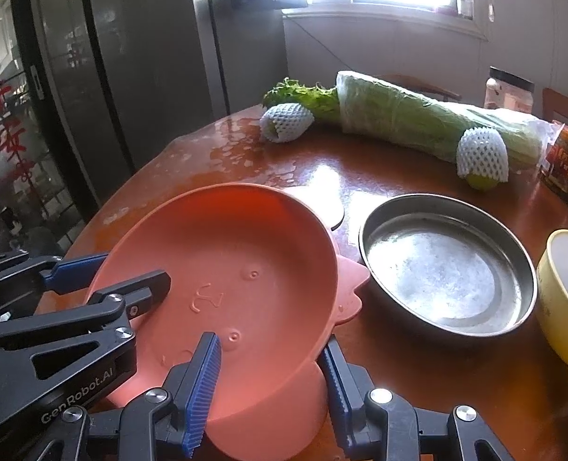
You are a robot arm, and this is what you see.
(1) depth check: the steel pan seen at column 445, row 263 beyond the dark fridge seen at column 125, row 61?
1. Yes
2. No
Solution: 2
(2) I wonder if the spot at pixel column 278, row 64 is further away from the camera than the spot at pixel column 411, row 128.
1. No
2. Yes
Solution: 2
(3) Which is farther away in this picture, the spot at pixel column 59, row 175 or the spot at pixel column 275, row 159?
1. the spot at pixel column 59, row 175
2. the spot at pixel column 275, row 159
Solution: 1
